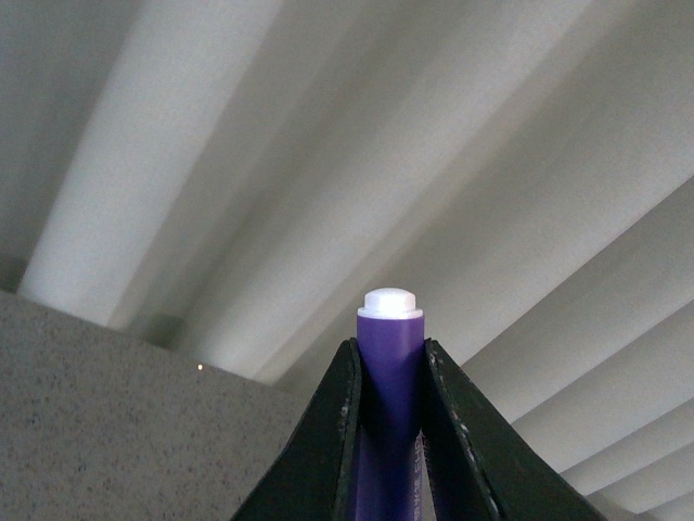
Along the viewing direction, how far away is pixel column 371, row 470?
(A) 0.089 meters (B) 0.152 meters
A
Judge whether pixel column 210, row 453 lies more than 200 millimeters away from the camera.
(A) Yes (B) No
A
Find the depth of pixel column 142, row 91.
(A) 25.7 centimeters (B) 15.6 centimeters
A
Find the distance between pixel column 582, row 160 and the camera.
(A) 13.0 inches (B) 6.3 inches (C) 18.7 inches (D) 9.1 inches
A
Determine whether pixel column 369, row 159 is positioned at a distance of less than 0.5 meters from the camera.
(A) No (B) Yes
B
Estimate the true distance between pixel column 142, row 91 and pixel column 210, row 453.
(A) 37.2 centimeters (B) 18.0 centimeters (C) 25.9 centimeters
C
